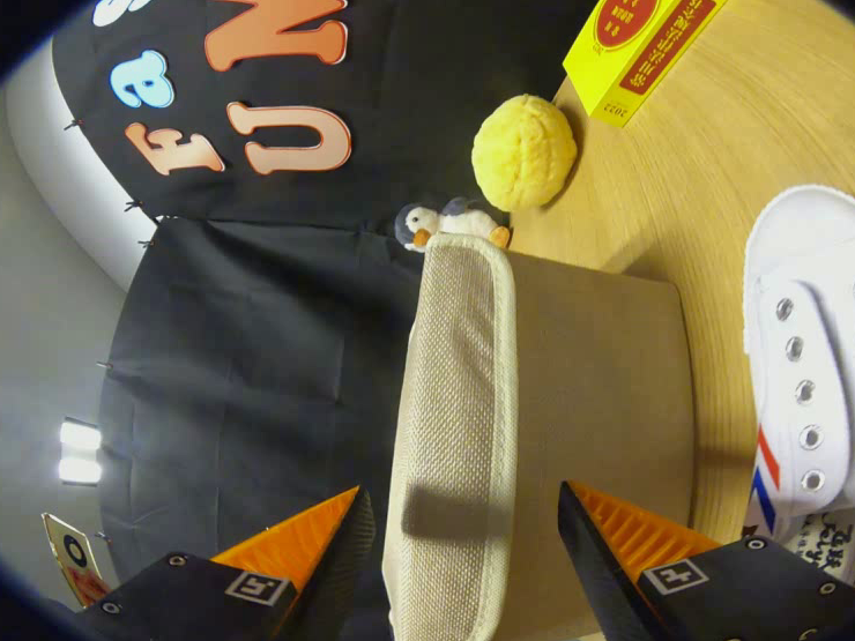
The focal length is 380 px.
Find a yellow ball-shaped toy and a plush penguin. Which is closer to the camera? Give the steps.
Yellow ball-shaped toy: at (525, 149), depth ≈ 38.0 cm
Plush penguin: at (459, 218), depth ≈ 64.1 cm
Comparison: 38.0 < 64.1
Answer: yellow ball-shaped toy
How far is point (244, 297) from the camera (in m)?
1.103
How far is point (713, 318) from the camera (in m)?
0.192
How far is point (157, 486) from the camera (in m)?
0.865
